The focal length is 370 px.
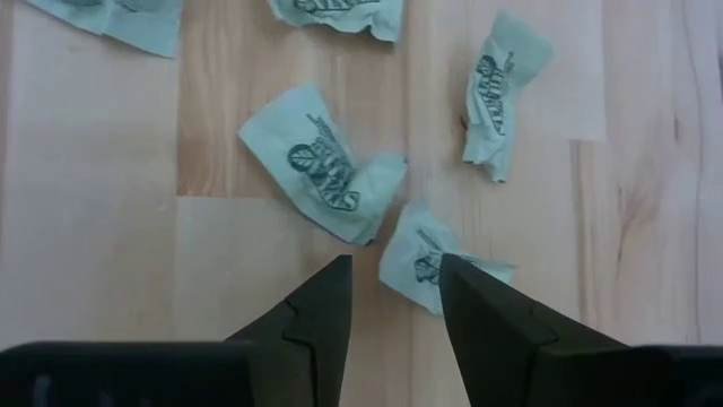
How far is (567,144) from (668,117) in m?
0.066

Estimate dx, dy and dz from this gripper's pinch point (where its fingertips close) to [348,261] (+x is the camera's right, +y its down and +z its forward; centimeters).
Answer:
(-1.4, -0.3, -0.8)

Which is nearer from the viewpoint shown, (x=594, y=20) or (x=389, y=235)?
(x=389, y=235)

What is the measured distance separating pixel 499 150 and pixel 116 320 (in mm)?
146

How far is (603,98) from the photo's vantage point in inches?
6.65

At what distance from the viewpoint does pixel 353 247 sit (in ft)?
0.431

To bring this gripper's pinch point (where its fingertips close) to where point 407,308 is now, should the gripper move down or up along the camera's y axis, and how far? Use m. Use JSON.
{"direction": "down", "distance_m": 0.020}

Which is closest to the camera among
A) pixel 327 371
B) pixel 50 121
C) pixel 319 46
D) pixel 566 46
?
pixel 327 371

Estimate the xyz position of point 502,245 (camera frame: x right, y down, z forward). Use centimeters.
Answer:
(5.7, 1.7, 14.9)

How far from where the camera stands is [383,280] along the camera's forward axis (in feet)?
0.429

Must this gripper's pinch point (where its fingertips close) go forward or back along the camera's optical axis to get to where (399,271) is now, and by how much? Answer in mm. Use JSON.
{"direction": "forward", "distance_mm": 22}

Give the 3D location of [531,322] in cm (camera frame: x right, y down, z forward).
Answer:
(3.1, 2.1, 6.6)

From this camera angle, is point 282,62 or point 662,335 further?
point 662,335

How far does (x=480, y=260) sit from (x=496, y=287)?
0.212 ft

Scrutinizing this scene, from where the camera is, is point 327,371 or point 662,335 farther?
point 662,335

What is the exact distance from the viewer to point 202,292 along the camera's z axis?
0.383 feet

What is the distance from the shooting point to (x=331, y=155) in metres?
0.124

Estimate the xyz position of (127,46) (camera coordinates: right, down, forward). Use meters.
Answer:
(-0.074, -0.050, 0.114)

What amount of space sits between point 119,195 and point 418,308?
107 mm

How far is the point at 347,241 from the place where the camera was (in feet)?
0.424

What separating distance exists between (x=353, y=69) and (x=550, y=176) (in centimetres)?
9.5

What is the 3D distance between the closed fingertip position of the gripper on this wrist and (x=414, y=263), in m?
0.025

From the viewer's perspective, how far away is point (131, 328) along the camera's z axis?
0.111 m

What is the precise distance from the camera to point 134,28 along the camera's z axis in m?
0.113

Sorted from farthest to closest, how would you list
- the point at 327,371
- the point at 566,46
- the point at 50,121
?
the point at 566,46
the point at 50,121
the point at 327,371

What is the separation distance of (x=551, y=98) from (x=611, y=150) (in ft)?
0.130

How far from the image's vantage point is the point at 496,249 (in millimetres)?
148
